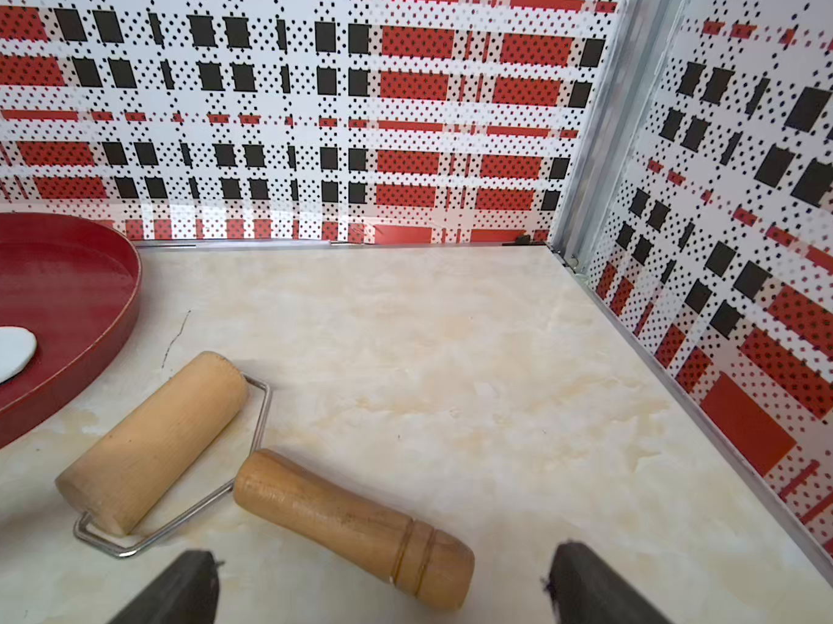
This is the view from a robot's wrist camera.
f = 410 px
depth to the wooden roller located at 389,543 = 18.1 cm
